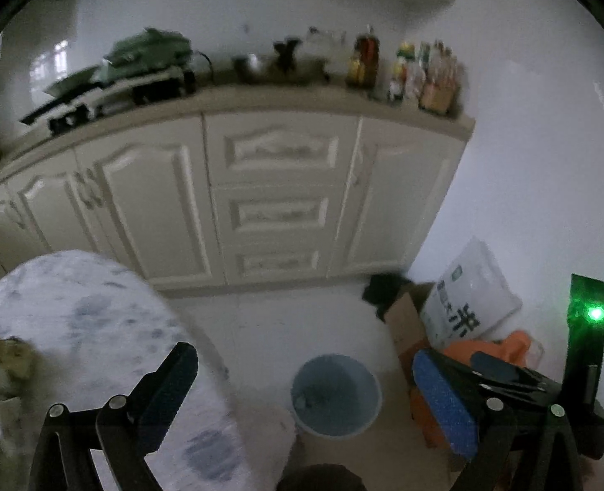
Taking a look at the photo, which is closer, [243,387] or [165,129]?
[165,129]

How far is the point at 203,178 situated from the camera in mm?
631

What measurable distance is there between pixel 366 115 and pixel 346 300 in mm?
749

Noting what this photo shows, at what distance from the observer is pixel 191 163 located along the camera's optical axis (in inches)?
23.32

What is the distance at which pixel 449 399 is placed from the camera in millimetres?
68

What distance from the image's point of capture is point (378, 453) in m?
0.64

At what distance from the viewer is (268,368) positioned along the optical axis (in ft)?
2.80

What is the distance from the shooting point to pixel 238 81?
720 mm

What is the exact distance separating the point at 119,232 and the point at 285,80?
2.173ft

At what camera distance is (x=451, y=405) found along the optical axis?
6.6cm

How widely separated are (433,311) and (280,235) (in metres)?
0.59

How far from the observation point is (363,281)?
1167 mm

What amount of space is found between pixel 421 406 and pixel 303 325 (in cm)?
54.6

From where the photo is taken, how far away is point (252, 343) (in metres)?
0.92

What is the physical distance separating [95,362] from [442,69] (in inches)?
39.75

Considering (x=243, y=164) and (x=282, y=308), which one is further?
(x=282, y=308)

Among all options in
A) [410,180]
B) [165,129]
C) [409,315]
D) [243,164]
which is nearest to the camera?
[165,129]

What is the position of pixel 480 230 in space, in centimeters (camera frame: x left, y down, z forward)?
(-56.5, -6.1, 70.5)

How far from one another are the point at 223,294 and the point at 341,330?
500 mm

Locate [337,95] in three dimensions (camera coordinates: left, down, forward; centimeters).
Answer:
(-8.8, -37.8, 58.7)

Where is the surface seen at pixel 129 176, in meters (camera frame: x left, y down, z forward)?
(0.445, -0.191, 0.567)

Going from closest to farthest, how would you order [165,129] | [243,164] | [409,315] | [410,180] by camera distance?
[165,129]
[243,164]
[410,180]
[409,315]

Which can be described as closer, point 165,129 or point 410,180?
point 165,129
